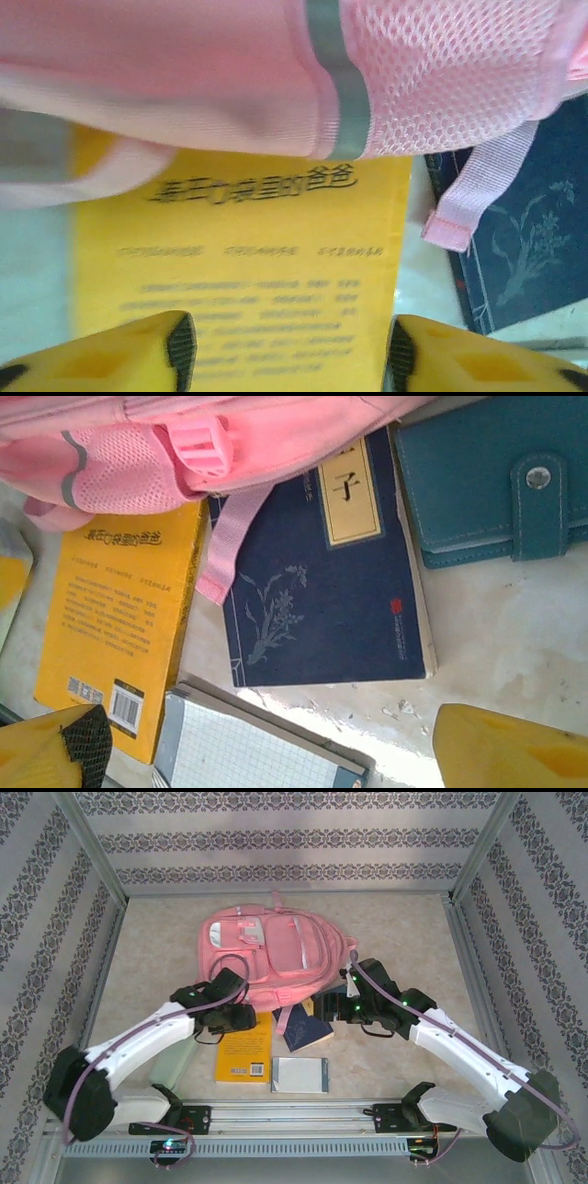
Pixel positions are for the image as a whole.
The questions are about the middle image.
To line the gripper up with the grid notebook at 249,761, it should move 0.013 m to the left and 0.149 m down.
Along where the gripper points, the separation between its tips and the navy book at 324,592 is 0.133 m.
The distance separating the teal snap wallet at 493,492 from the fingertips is 0.164 m.
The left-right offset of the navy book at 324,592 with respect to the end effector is 0.032 m to the right.
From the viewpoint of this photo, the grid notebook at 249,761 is 0.257 m away.
